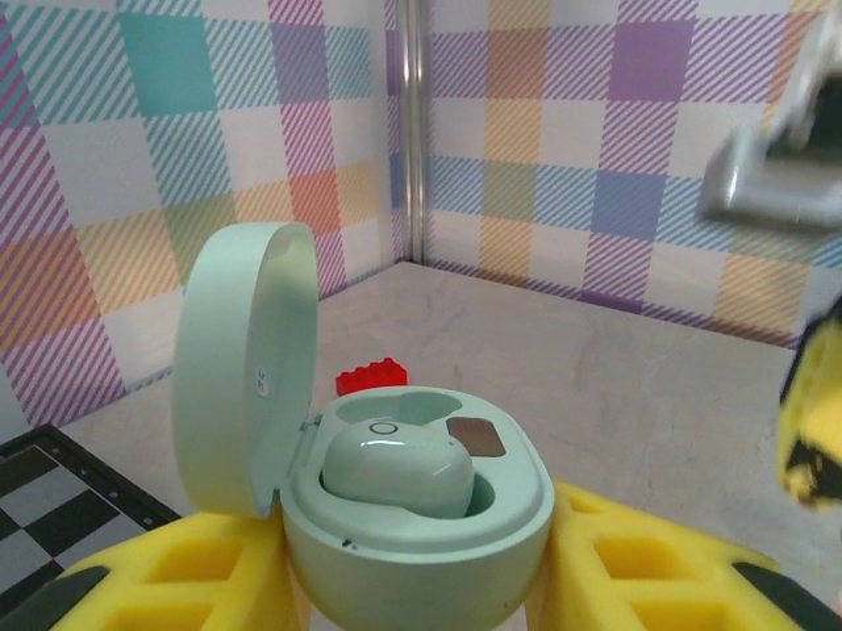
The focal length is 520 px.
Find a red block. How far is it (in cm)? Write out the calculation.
Pixel: (367, 377)
Endpoints: (336, 381), (406, 370)
Span in the image = √((406 - 336)² + (381 - 370)²) = 71 px
Actual span ≈ 6.9 cm
Depth = focal length × actual span / span in the image = 520 × 6.9 / 71 = 50.5 cm
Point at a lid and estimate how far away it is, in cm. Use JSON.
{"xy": [244, 367], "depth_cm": 5.3}
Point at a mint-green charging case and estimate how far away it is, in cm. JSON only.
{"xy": [422, 519], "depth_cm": 6.1}
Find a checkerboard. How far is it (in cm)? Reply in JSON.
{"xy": [40, 506], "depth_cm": 32.8}
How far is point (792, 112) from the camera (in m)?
0.142
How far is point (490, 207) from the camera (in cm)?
82.0
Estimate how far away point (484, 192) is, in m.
0.816
